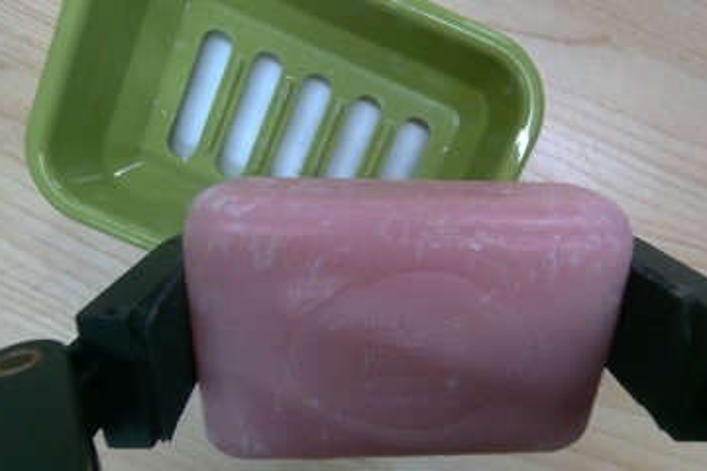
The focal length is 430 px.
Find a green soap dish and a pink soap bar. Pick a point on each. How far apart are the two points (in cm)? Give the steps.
Green soap dish: at (201, 93), depth ~ 13.8 cm
Pink soap bar: at (405, 301), depth ~ 6.6 cm
Offset across the image ~ 8.3 cm
Depth offset = 13.8 - 6.6 = 7.2 cm
Straight-line distance = sqrt(offset across the image**2 + depth offset**2) = sqrt(8.3**2 + 7.2**2) = 11.0 cm
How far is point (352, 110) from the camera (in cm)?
13.8
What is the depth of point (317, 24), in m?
0.126
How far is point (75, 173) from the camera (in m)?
0.121
